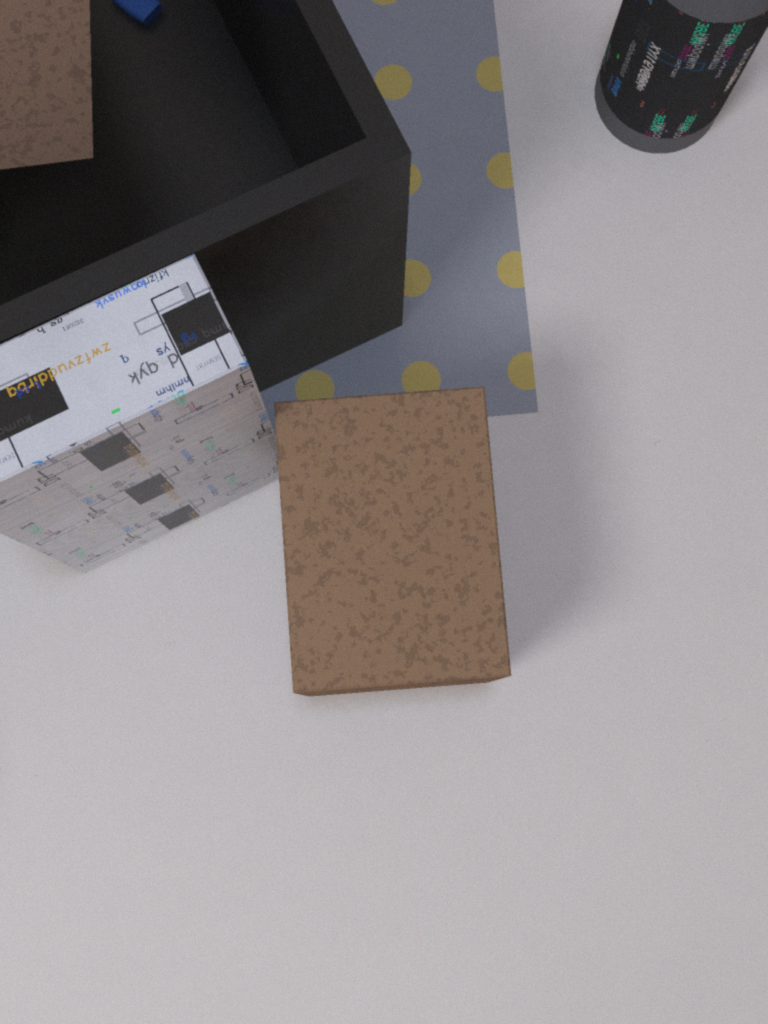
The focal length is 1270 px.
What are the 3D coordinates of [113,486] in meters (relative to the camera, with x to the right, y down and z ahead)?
(-0.090, -0.008, 0.421)

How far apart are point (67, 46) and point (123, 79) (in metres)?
0.202

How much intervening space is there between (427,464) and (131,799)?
7.60 inches

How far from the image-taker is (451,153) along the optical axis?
1.826ft

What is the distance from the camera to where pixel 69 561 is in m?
0.493

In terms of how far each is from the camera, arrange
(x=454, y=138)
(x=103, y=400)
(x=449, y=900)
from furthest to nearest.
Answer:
1. (x=454, y=138)
2. (x=449, y=900)
3. (x=103, y=400)

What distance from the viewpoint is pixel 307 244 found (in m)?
0.407

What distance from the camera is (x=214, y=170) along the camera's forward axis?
0.552 m

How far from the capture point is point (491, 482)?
436 mm

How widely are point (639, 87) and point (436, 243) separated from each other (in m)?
0.105

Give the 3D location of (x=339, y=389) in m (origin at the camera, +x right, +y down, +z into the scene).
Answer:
(-0.019, -0.052, 0.540)

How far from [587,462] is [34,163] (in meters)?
0.255

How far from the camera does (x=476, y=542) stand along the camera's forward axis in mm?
432

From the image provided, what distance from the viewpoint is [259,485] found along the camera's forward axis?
1.726ft

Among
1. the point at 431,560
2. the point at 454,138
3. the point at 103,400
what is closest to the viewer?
the point at 103,400

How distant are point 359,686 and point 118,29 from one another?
32.5cm

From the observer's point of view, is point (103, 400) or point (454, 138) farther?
point (454, 138)

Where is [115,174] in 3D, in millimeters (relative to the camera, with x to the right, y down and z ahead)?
(-117, -147, 552)

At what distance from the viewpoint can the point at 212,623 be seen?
1.720 ft

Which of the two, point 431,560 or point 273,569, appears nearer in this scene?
point 431,560

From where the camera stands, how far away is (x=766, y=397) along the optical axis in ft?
1.771

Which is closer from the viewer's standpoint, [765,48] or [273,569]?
[273,569]

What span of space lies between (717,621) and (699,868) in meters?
0.100
